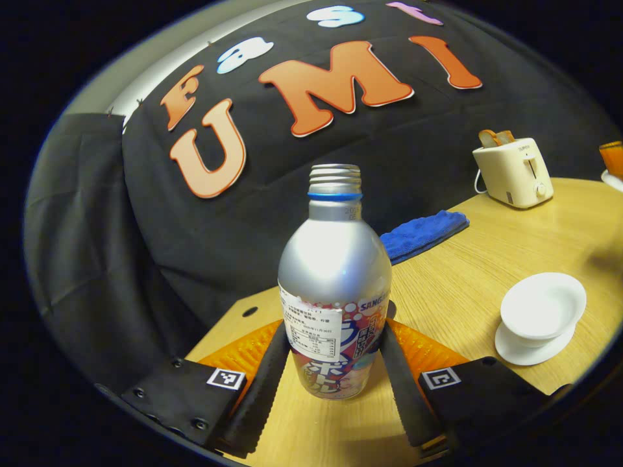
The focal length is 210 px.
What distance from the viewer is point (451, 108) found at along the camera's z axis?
1.347ft

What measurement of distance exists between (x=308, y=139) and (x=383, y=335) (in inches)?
20.39

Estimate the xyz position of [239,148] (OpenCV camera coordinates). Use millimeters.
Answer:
(-214, -280, 533)

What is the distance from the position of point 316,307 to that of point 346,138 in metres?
0.51

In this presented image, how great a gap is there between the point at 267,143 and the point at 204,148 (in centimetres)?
24.1

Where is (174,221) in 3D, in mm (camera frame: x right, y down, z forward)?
(-482, -50, 617)

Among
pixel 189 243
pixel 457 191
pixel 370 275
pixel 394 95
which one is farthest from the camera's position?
pixel 189 243

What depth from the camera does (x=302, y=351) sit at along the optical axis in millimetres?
101

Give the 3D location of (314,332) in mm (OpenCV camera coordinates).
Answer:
(1, 54, 91)

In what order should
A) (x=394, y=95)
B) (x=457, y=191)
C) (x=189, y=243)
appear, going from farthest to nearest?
(x=189, y=243), (x=457, y=191), (x=394, y=95)

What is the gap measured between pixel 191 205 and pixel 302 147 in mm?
415

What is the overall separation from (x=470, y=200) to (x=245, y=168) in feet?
2.24

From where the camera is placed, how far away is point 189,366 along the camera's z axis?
63 mm

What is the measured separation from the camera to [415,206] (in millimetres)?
529

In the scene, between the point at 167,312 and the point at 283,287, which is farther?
the point at 167,312

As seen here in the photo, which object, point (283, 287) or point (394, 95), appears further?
point (394, 95)

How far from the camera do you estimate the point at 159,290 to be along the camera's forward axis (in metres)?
0.56

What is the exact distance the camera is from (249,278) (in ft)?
2.15

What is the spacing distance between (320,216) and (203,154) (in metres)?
0.66

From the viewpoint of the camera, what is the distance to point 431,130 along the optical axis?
1.461 ft

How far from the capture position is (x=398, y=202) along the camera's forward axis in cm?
52.6

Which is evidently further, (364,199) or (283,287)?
(364,199)

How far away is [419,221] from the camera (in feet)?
1.59
